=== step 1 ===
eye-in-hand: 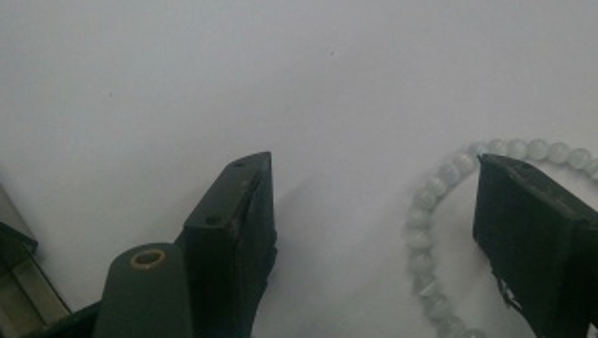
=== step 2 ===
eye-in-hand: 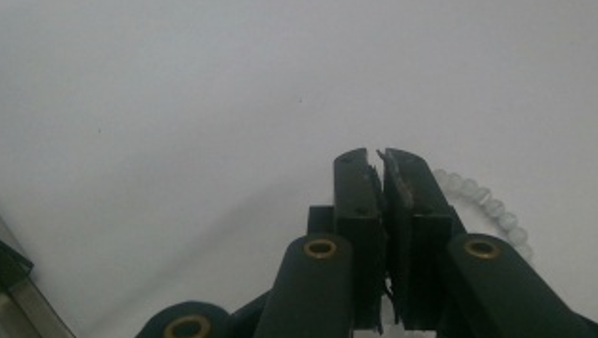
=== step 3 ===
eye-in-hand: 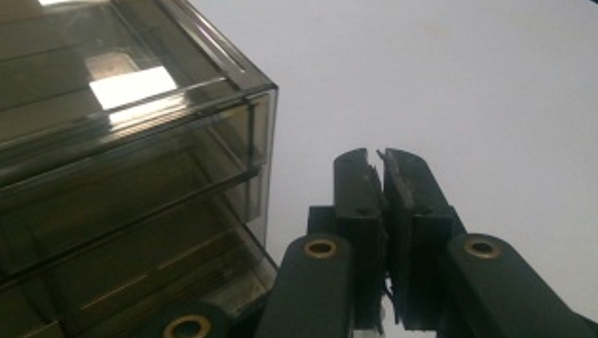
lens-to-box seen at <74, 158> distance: 10.3 centimetres
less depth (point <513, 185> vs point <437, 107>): point <513, 185>
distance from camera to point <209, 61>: 13.4 centimetres
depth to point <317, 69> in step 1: 14.1 centimetres
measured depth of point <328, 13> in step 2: 20.3 centimetres
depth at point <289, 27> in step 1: 15.2 centimetres
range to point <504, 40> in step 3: 38.9 centimetres
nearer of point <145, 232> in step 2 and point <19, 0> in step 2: point <145, 232> in step 2
